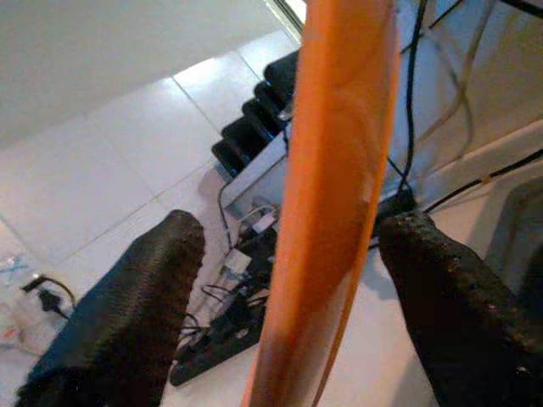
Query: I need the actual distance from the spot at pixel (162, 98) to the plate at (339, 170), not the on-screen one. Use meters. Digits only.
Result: 0.975
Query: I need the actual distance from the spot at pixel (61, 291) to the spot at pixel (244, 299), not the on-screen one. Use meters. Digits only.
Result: 0.372
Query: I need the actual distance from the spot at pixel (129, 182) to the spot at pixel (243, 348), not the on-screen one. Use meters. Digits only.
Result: 0.499
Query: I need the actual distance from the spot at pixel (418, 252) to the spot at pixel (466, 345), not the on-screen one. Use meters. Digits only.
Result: 0.023
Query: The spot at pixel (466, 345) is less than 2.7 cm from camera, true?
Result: no
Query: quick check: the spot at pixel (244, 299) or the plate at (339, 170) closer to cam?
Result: plate at (339, 170)
